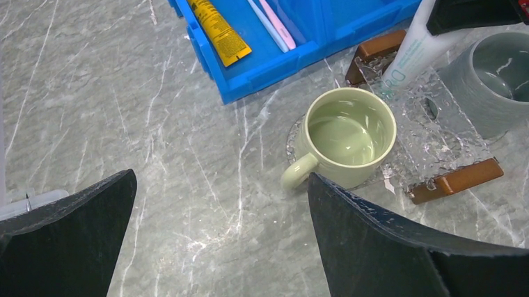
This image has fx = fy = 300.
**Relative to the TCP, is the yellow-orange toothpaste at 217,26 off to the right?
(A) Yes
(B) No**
(B) No

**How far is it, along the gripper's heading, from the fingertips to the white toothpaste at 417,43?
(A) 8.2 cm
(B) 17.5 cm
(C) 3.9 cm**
(B) 17.5 cm

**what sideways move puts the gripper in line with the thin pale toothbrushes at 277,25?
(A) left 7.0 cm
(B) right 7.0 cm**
(B) right 7.0 cm

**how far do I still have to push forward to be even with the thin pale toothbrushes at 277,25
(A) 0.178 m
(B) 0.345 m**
(B) 0.345 m

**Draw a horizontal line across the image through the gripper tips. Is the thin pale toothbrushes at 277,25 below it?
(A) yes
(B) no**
(B) no

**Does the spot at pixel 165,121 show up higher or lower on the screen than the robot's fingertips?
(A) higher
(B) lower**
(A) higher

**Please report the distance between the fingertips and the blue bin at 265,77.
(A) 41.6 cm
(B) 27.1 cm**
(B) 27.1 cm

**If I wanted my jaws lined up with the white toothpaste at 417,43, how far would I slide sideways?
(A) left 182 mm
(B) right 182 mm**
(B) right 182 mm

